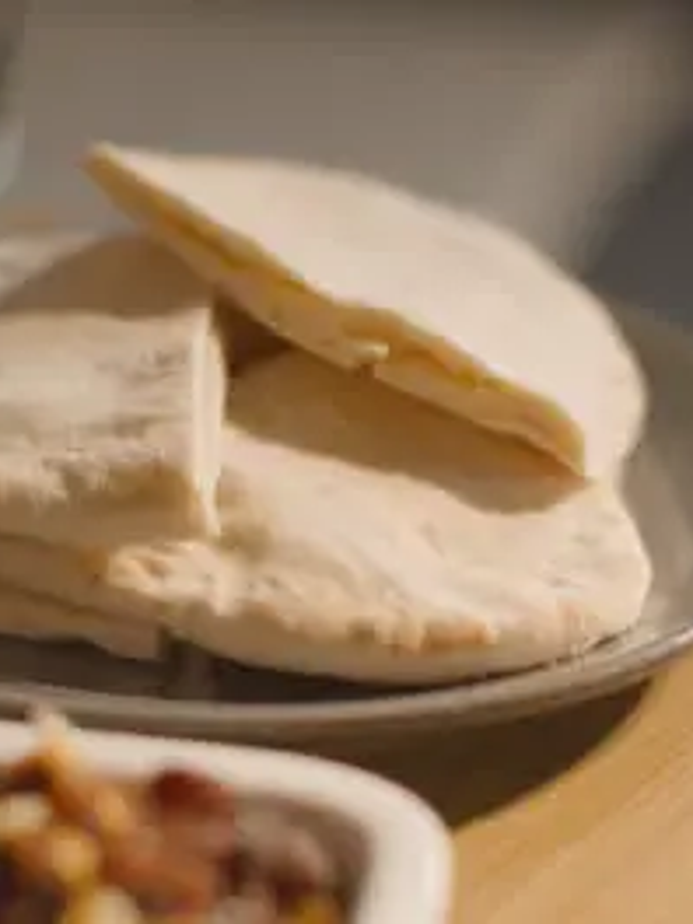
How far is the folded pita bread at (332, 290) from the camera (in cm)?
79.2
